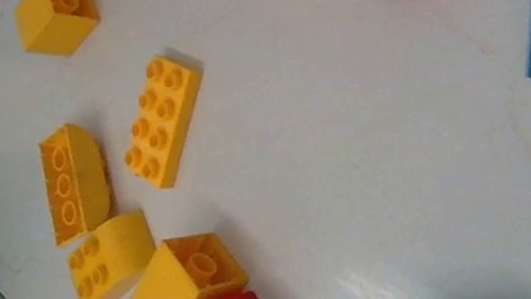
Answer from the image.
Q1. If the yellows were pushed to the left in the image, would it end up nearer the photo's centre?
A1. no

Q2. If the robot kept only the left half of the image, would the yellows still be visible?
A2. yes

